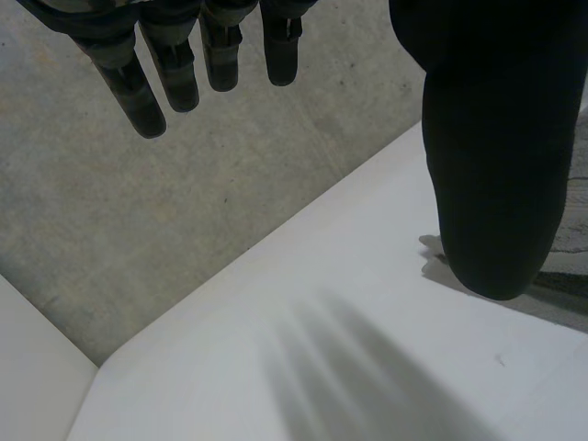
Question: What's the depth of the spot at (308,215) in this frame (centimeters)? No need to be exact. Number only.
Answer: 65

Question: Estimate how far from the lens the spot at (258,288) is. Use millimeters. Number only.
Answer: 504

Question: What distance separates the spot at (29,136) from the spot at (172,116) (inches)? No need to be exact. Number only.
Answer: 9

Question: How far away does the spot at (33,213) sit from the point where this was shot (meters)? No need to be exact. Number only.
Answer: 0.58

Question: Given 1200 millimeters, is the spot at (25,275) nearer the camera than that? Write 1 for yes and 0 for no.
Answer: 1

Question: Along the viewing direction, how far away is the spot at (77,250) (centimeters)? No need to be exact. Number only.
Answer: 61

